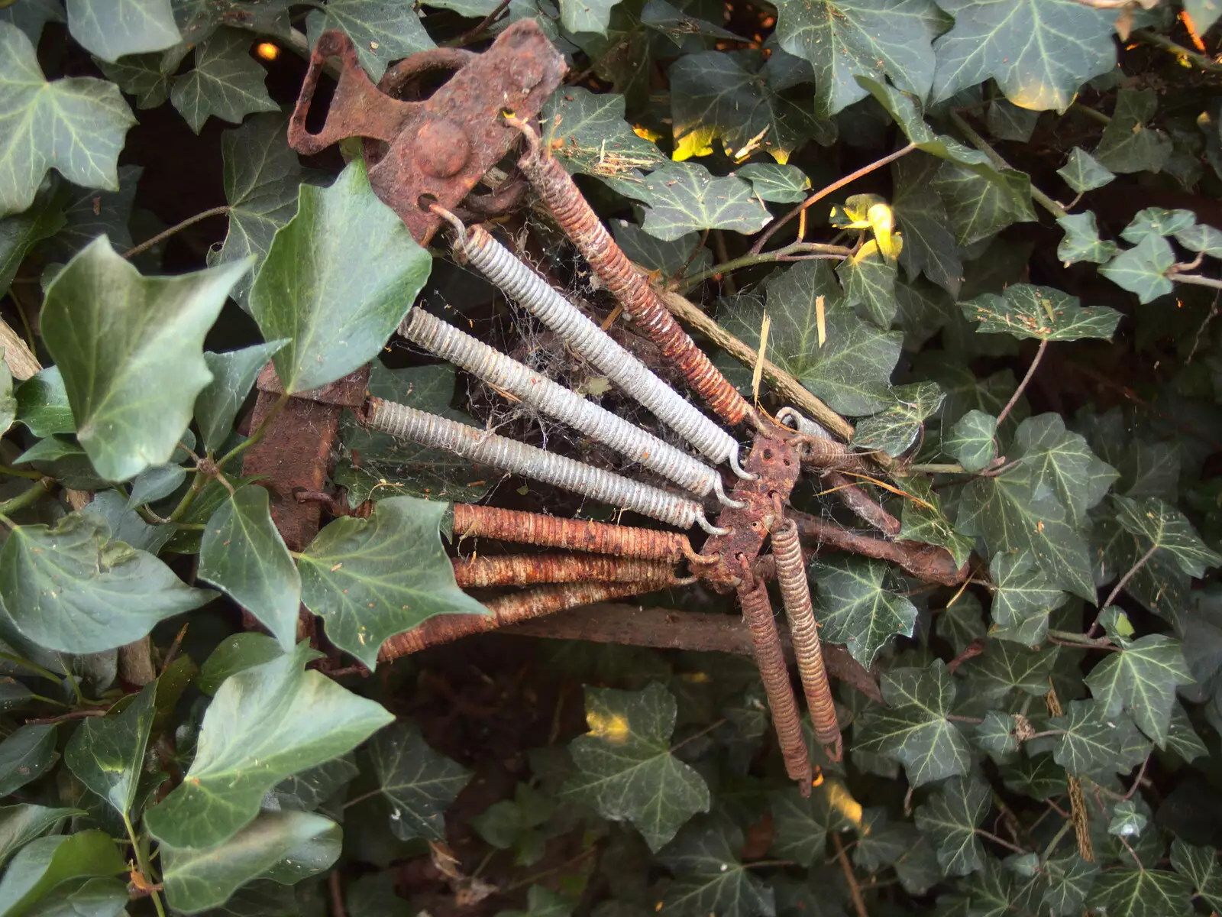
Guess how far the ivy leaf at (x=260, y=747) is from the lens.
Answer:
Estimated at 407 millimeters.
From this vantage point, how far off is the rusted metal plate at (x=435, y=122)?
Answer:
Estimated at 425 millimeters.
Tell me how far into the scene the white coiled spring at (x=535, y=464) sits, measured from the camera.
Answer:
Estimated at 469 millimeters.
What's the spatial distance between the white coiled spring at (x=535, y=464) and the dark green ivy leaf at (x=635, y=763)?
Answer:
Around 207 millimeters.
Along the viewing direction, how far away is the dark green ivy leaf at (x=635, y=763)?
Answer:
The depth is 609 millimeters.
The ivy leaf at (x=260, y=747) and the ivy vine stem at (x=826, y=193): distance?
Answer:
It's about 330 millimeters.
